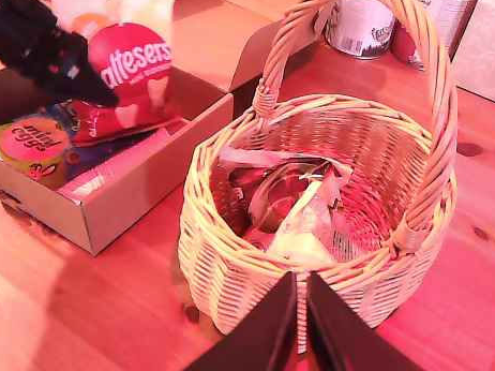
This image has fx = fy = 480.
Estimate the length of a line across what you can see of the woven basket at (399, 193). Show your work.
Real size ≈ 18.2 cm
Opposite edges: (244, 113), (440, 245)
Size in pixels = √((440 − 244)² + (245 − 113)²) = 236 px
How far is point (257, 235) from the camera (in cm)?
38.6
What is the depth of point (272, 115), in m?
0.396
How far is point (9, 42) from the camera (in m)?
0.374
